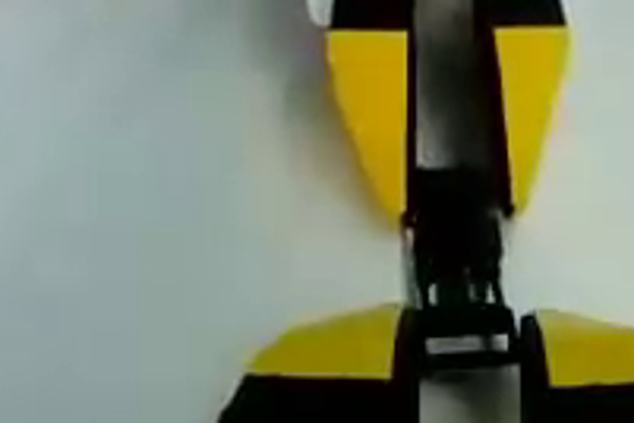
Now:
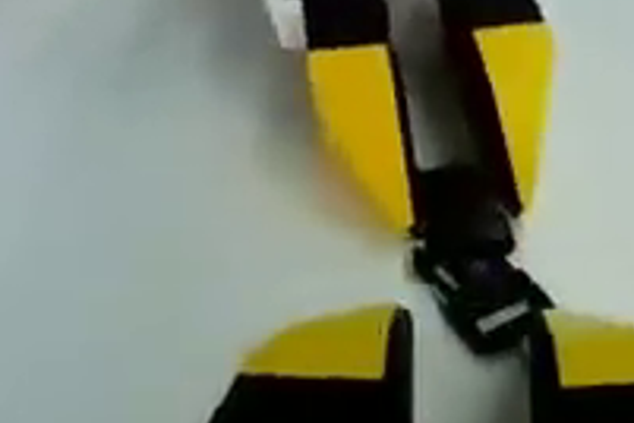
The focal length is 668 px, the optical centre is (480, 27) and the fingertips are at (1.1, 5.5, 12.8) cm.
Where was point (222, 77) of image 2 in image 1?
[261, 42]
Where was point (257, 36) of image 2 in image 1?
[291, 11]
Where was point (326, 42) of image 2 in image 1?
[350, 23]
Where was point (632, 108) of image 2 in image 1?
out of view
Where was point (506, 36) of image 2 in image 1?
[524, 37]
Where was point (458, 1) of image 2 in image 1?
out of view
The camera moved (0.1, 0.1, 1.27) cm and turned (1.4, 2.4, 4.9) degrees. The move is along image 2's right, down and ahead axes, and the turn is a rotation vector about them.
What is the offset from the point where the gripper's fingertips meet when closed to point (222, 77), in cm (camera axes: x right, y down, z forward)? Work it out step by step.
Match in image 1: (261, 42)
Lens distortion: too large to triangulate
Estimated depth: about 21.5 cm
Right of the camera: about -8.8 cm
Down from the camera: about 1.7 cm
Offset = (right, down, depth) - fingertips = (-8.8, 1.7, 21.5) - (1.1, 5.5, 12.8) = (-9.9, -3.8, 8.7) cm
Between the fingers? no
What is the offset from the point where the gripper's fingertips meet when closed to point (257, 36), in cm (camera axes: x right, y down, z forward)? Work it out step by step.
Match in image 1: (291, 11)
Lens distortion: too large to triangulate
Estimated depth: about 24.1 cm
Right of the camera: about -8.4 cm
Down from the camera: about 0.3 cm
Offset = (right, down, depth) - fingertips = (-8.4, 0.3, 24.1) - (1.1, 5.5, 12.8) = (-9.5, -5.2, 11.3) cm
Between the fingers? no
